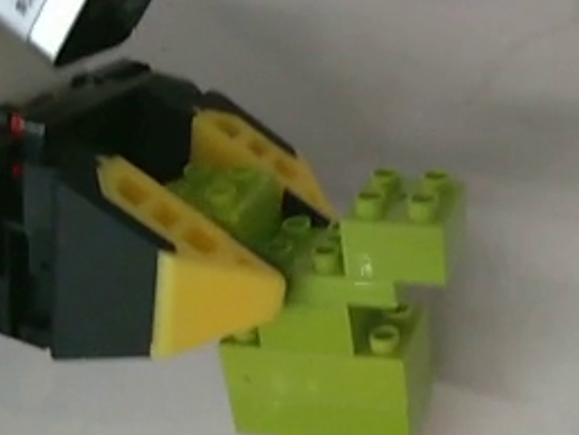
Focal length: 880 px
Prompt: I'm trying to tell which is farther from the camera, pixel (216,288) or pixel (263,151).
1: pixel (263,151) 2: pixel (216,288)
Response: 1

Prompt: which is deeper pixel (254,265) or pixel (458,281)
1: pixel (458,281) 2: pixel (254,265)
Response: 1

Prompt: What's the range from the camera to pixel (75,117)?
1: 41 cm 2: 28 cm 3: 59 cm
Response: 2

Prompt: Quick one: depth of pixel (369,261)?
1: 73 cm 2: 52 cm 3: 37 cm 4: 26 cm
Response: 4

